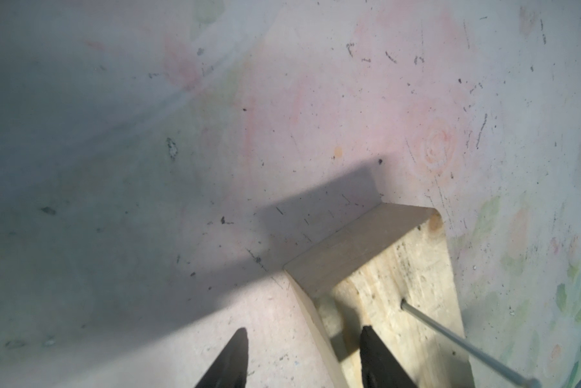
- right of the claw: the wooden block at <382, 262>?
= yes
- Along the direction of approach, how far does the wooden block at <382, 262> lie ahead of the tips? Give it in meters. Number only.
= 0.013
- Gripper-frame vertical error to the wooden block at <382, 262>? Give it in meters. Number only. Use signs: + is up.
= 0.025
